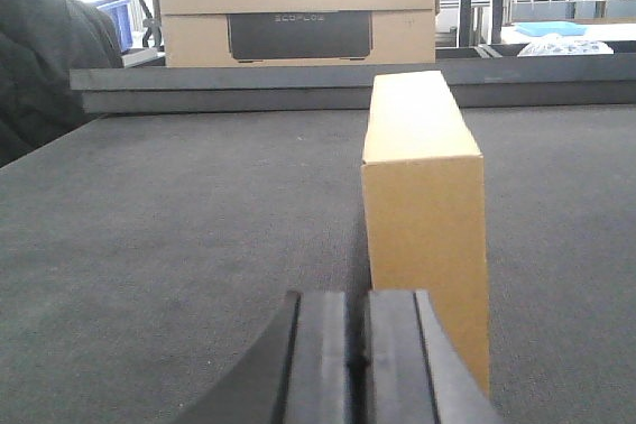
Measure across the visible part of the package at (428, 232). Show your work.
Actual size ~ 5.1 cm
Opposite edges: (368, 235), (484, 230)
Size in the image = sqrt((484 - 368)**2 + (235 - 230)**2) = 116 px
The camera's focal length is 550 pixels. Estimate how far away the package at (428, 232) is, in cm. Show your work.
Depth = focal length * actual size / size in the image = 550 * 5.1 / 116 = 24.2 cm
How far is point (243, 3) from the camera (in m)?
0.97
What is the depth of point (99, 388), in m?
0.33
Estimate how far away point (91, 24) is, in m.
1.18
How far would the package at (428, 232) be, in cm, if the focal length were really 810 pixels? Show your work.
Depth = focal length * actual size / size in the image = 810 * 5.1 / 116 = 35.6 cm
